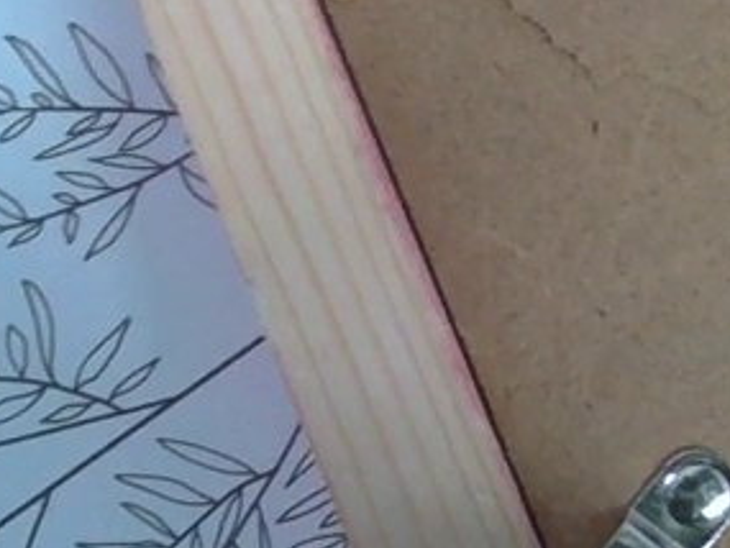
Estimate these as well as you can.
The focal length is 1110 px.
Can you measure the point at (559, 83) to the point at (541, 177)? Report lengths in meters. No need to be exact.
0.01 meters
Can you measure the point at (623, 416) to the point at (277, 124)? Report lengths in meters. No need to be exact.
0.04 meters
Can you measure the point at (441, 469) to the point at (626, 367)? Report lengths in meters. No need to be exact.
0.02 meters
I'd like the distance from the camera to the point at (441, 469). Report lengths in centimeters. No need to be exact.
9 centimeters
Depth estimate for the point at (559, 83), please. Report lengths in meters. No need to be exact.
0.10 meters
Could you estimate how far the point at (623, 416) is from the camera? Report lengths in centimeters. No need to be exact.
10 centimeters
